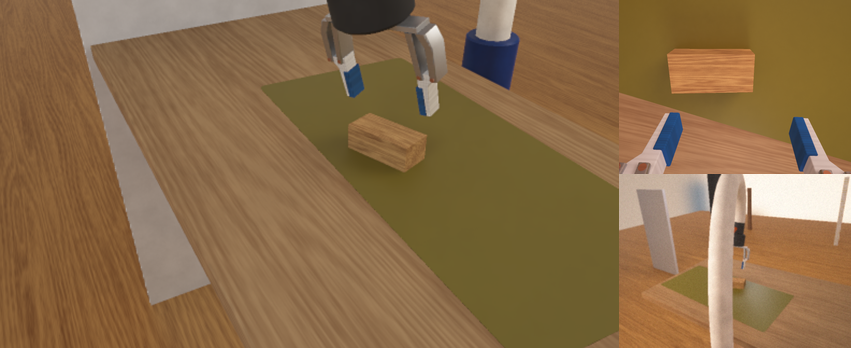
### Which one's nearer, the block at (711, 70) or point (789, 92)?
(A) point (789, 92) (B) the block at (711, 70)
B

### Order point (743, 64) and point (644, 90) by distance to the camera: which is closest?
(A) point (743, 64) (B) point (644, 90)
A

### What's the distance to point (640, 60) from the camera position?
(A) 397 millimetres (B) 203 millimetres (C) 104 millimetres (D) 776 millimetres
B

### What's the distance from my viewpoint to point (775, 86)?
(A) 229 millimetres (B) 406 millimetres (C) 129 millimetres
A

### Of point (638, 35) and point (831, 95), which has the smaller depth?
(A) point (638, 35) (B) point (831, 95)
A

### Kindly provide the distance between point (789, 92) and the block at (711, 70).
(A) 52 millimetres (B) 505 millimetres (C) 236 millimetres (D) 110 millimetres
D

